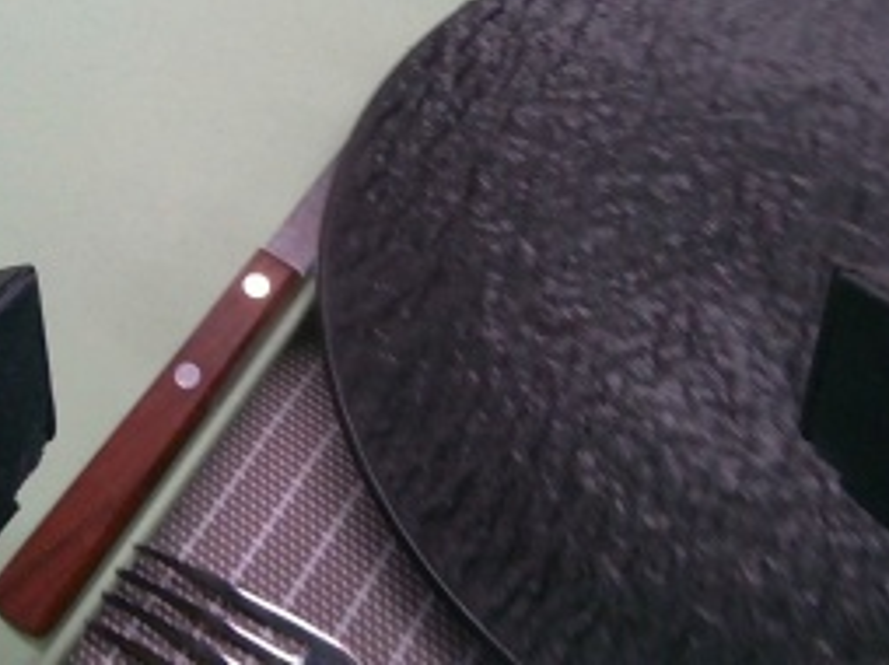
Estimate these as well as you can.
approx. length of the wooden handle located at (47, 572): 9.6 centimetres
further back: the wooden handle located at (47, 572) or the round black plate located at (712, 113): The round black plate
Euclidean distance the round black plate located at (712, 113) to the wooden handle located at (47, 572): 19.3 centimetres
